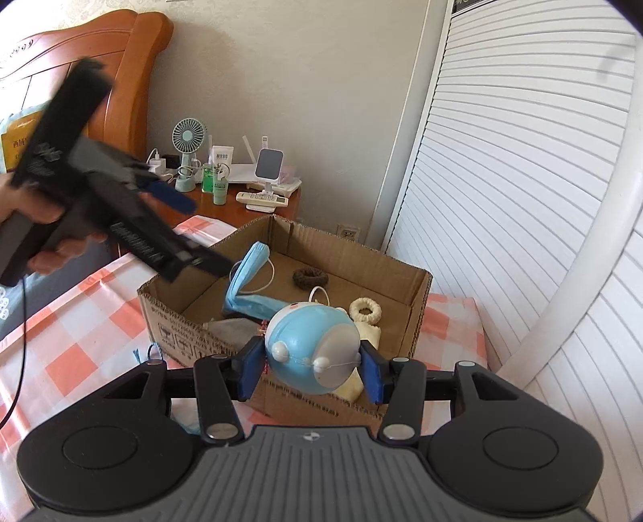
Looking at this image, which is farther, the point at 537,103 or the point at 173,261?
the point at 537,103

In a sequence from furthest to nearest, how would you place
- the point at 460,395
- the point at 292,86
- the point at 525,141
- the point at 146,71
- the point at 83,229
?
the point at 292,86 > the point at 146,71 > the point at 525,141 > the point at 83,229 > the point at 460,395

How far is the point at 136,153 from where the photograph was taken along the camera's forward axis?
2.431 ft

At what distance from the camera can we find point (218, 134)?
901 mm

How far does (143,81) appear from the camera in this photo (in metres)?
0.642

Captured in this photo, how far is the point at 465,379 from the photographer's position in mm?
78

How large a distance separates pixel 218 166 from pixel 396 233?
1.986 feet

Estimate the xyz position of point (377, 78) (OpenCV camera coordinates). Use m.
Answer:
(0.207, -0.624, 0.783)

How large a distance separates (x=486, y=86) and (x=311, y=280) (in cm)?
54.9

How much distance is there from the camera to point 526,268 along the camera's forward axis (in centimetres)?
35.6

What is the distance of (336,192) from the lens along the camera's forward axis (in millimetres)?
1020

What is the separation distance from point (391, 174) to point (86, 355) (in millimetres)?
970

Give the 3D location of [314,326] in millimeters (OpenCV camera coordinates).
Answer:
(1, 20, 118)

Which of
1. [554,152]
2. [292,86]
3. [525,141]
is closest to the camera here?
[554,152]

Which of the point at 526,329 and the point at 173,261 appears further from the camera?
the point at 526,329

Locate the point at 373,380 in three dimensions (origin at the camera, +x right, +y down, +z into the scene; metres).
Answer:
(0.022, 0.038, 0.102)

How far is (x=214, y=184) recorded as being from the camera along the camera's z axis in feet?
2.361

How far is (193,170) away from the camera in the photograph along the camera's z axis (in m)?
0.796

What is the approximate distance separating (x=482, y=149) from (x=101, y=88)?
0.615 metres

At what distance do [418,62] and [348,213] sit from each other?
1.962 ft

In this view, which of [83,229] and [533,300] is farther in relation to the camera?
[533,300]

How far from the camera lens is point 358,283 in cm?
44.2

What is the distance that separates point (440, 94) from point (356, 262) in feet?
2.122
